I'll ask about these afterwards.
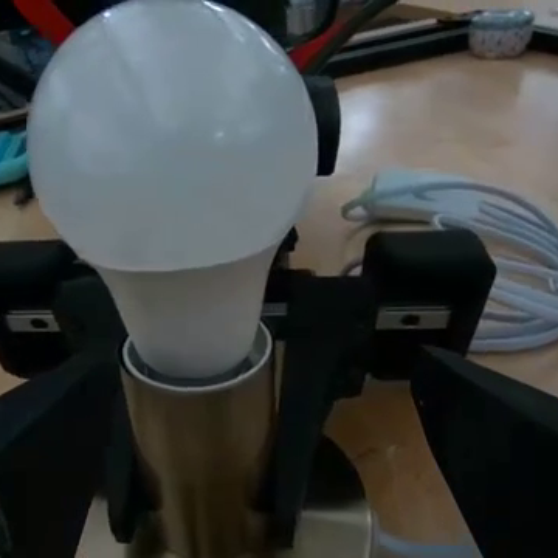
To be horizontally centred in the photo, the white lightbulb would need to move right.
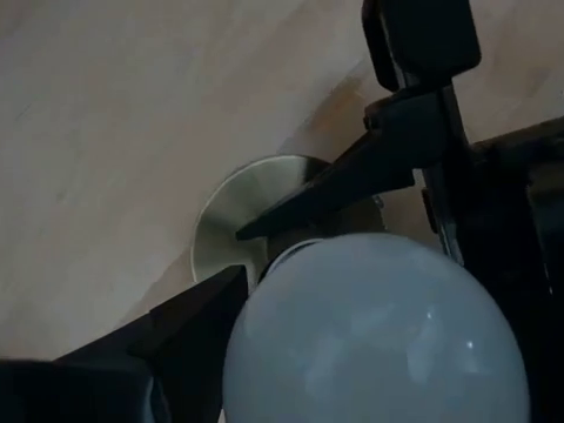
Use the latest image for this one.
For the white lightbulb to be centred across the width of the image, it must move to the left.
